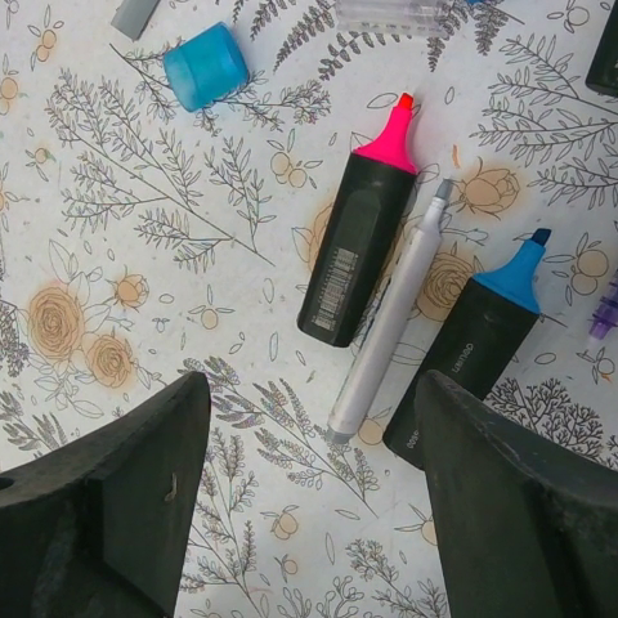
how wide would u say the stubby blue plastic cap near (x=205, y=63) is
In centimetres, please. The breadth of the stubby blue plastic cap near (x=205, y=63) is about 3.3 cm.
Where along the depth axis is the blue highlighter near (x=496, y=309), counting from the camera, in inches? Looking through the camera, the blue highlighter near (x=496, y=309) is about 7.6 in away.
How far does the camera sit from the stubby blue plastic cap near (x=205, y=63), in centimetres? The stubby blue plastic cap near (x=205, y=63) appears at a camera distance of 23.4 cm.
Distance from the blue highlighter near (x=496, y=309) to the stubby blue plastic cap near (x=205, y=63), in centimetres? As the crow flies, the stubby blue plastic cap near (x=205, y=63) to the blue highlighter near (x=496, y=309) is 15.7 cm.
